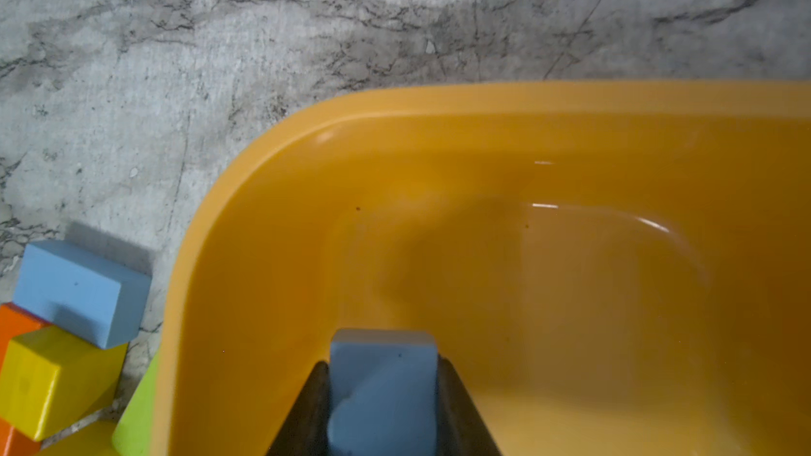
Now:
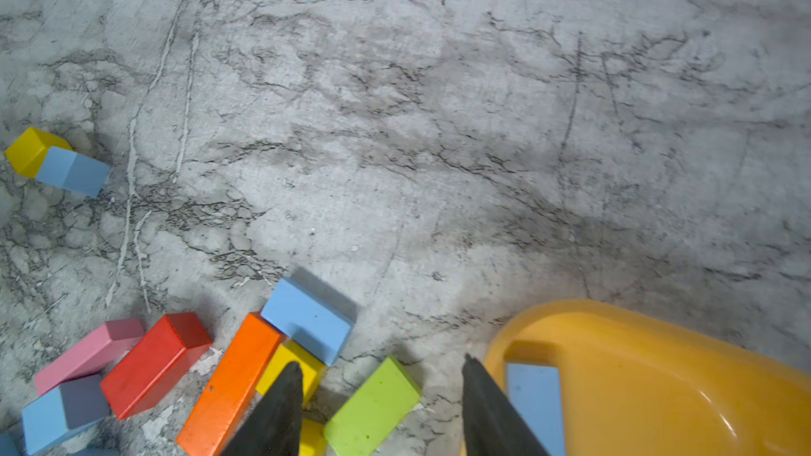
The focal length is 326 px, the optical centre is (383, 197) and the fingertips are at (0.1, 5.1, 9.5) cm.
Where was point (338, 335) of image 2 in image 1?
[108, 301]
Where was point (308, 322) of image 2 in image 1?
[68, 294]
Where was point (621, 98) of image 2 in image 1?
out of view
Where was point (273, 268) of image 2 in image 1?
[42, 235]
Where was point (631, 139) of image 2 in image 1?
out of view
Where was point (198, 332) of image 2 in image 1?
out of view
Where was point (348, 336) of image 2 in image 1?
[144, 298]
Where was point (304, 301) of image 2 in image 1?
[61, 267]
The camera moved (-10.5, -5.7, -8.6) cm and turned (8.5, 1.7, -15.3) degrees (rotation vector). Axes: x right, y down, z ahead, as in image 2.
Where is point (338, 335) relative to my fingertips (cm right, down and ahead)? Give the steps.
Same point in image 1: (108, 301)
Lens distortion: small
With the camera's turn undone = (108, 301) rotated by (-8.5, -1.7, 15.3) degrees = (53, 275)
Shift in x = 53 − 338 = -285 px
Pixels from centre = 53 − 383 = -330 px
Depth = (focal length × move right − pixels from centre × move ahead) / shift = (326 × (-10.5) − (-330) × (-8.6)) / (-285) = (-3423 − 2838) / (-285) = -6261 / (-285) = 22.0 cm
Right of the camera ≈ -3.0 cm
Down from the camera ≈ 8.7 cm
Offset = (right, down, depth) − fingertips = (-3.0, 8.7, 22.0) − (0.1, 5.1, 9.5) = (-3.1, 3.6, 12.5) cm
Is that point where the fingertips would close? no
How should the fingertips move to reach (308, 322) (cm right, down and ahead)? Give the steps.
Same point in image 1: (68, 294)
Lens distortion: small
With the camera's turn undone = (68, 294) rotated by (-8.5, -1.7, 15.3) degrees = (14, 256)
Shift in x = 14 − 308 = -294 px
Pixels from centre = 14 − 383 = -369 px
Depth = (focal length × move right − pixels from centre × move ahead) / shift = (326 × (-10.5) − (-369) × (-8.6)) / (-294) = (-3423 − 3173.4) / (-294) = -6596.4 / (-294) = 22.4 cm
Right of the camera ≈ -5.2 cm
Down from the camera ≈ 8.0 cm
Offset = (right, down, depth) − fingertips = (-5.2, 8.0, 22.4) − (0.1, 5.1, 9.5) = (-5.3, 2.9, 12.9) cm
Is that point where the fingertips would close? no
